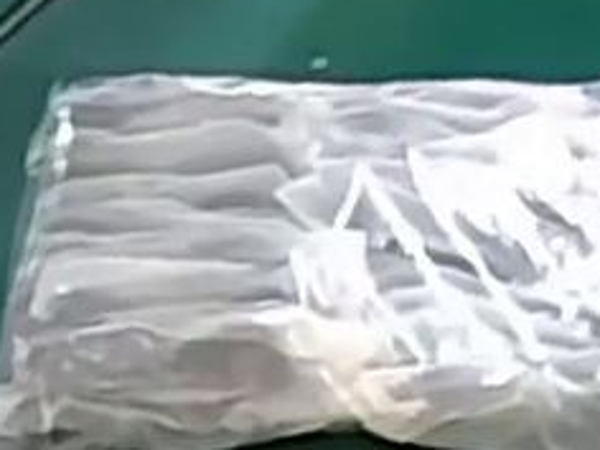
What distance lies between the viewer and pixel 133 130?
0.79m

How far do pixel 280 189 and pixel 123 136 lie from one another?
8.5cm

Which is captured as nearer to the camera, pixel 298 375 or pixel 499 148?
pixel 298 375

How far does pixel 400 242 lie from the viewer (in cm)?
74.5

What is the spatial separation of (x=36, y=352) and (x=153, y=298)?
1.97 inches

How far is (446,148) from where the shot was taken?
768 millimetres

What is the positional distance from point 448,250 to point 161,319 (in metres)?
0.13

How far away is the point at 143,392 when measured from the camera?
70.0cm

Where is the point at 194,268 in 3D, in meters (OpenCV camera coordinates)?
(-0.042, 0.017, 0.708)

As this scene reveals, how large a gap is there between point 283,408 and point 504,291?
10.8 centimetres

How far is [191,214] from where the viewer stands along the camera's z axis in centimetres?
74.0

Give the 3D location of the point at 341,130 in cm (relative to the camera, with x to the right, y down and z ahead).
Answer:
(1.9, -4.2, 76.8)

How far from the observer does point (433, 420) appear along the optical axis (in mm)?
700

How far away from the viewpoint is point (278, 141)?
768mm

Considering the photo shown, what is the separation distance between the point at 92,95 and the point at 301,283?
166 millimetres

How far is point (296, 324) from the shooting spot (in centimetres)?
69.3

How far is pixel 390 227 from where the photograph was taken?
2.445ft

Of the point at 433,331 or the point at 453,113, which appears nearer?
the point at 433,331

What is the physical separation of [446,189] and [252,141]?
88mm

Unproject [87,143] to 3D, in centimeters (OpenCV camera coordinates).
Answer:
(-9.4, -3.6, 78.8)

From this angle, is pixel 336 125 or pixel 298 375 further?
pixel 336 125
